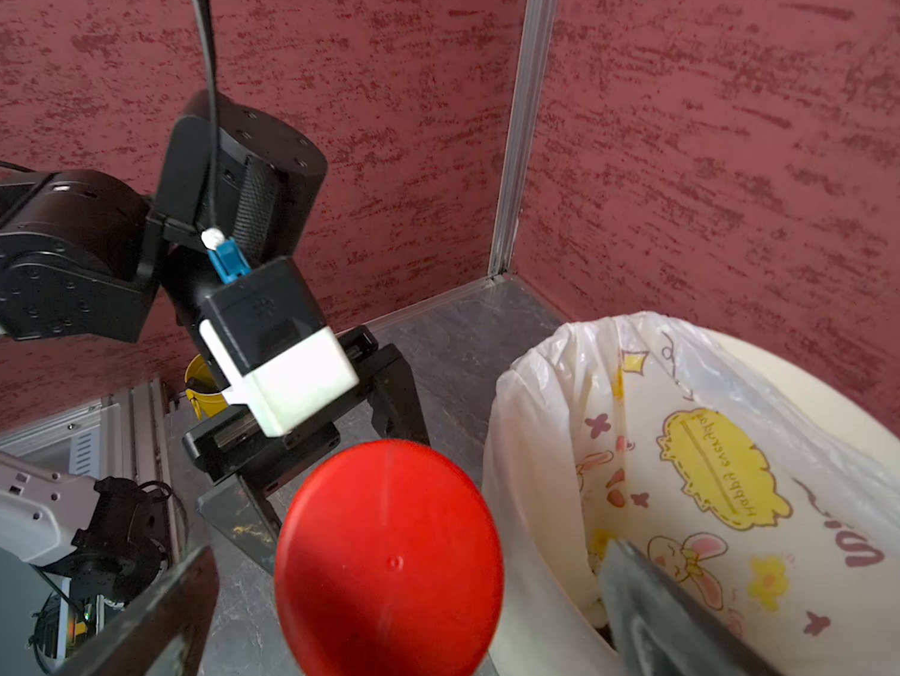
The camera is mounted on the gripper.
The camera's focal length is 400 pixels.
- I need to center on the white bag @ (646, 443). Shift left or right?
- It's right for the white bag @ (646, 443).
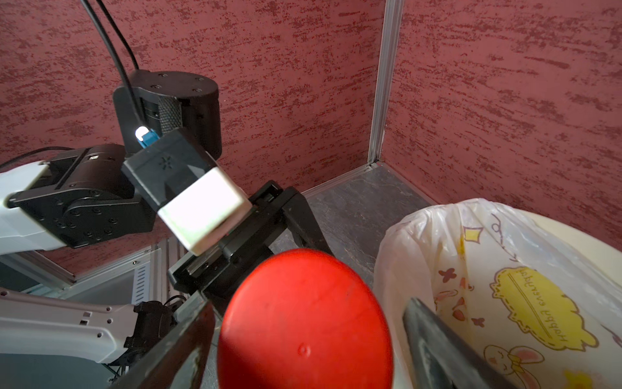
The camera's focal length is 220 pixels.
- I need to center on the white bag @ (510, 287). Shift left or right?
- It's right for the white bag @ (510, 287).
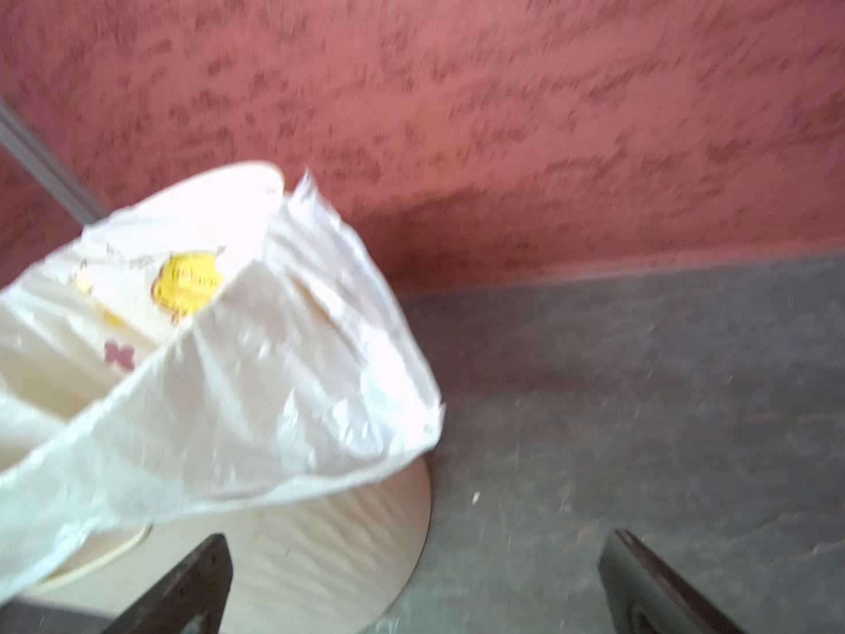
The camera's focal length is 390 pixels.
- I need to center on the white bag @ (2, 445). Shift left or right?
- It's left for the white bag @ (2, 445).
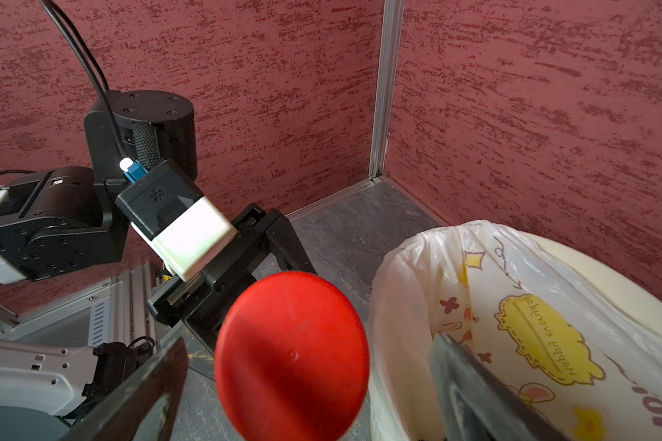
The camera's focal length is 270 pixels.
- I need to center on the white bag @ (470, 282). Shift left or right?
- It's right for the white bag @ (470, 282).
